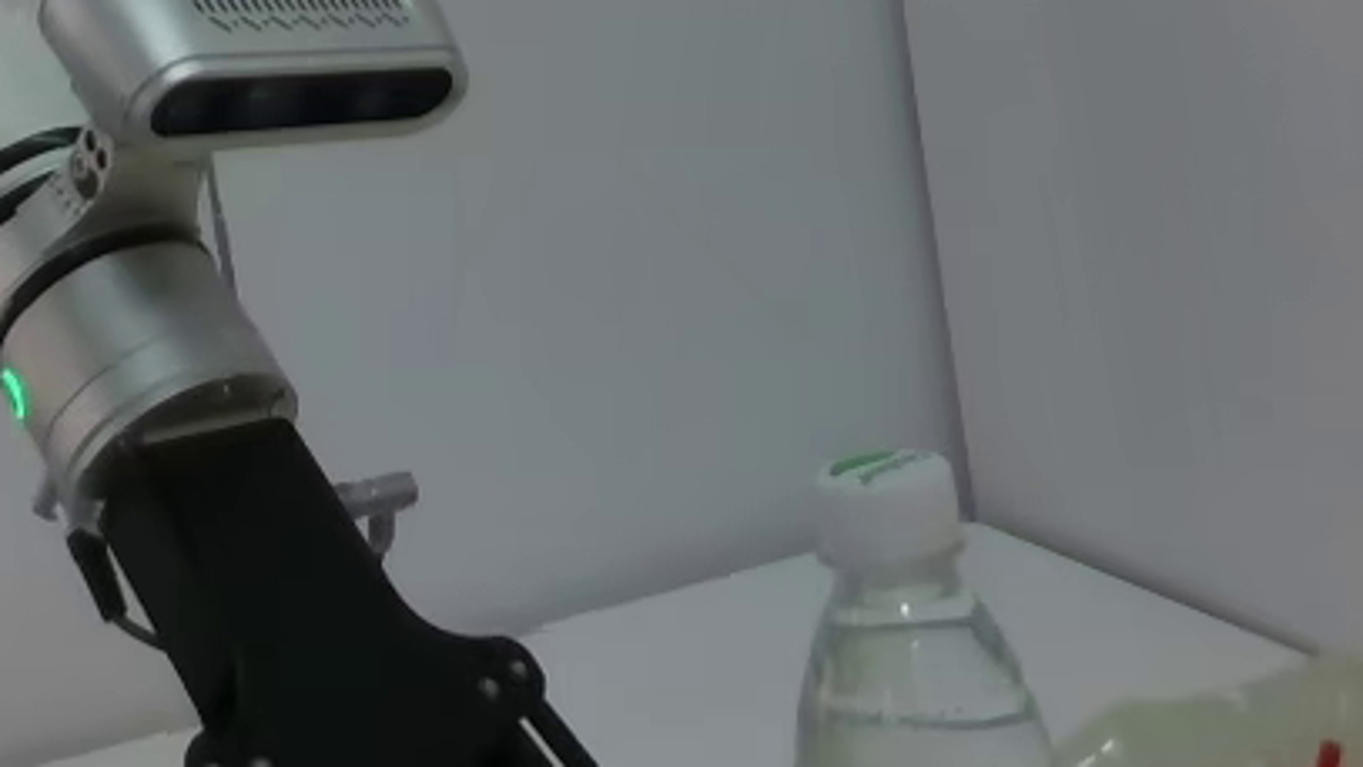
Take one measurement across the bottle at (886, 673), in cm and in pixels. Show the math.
True size ≈ 4.8 cm
Edge pixels: (805, 673), (1019, 673)
Size in pixels = 1019 - 805 = 214 px
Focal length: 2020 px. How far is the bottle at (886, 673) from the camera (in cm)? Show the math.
Depth = focal length · true size / size in pixels = 2020 · 4.8 / 214 = 45.3 cm
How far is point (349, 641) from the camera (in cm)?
41.8
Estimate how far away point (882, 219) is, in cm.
100.2
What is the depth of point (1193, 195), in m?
0.794
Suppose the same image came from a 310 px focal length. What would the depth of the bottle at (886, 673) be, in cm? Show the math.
Depth = focal length · true size / size in pixels = 310 · 4.8 / 214 = 7.0 cm
